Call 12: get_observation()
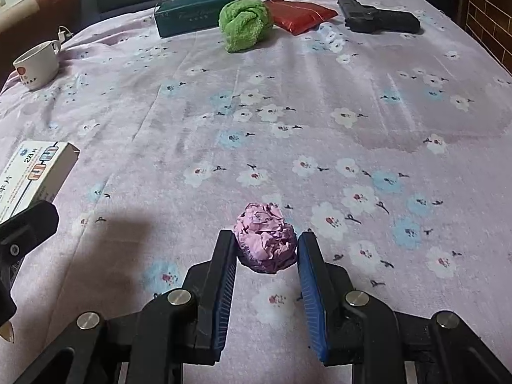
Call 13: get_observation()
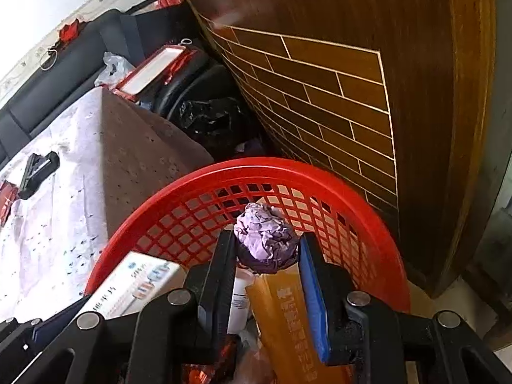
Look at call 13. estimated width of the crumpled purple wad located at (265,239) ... 24 mm
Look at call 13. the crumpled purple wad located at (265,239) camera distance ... 110 mm
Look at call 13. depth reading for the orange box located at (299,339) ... 162 mm
